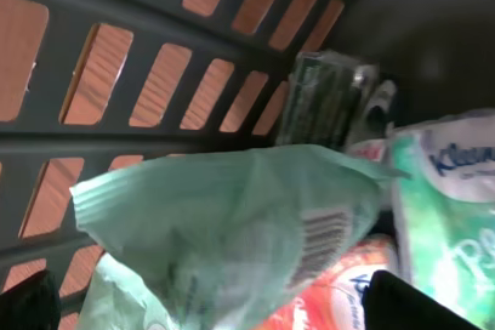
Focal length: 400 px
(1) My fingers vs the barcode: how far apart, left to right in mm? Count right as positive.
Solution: +30
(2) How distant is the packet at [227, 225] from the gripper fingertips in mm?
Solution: 20
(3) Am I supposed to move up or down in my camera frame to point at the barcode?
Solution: up
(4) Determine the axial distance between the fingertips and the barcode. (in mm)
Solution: 8
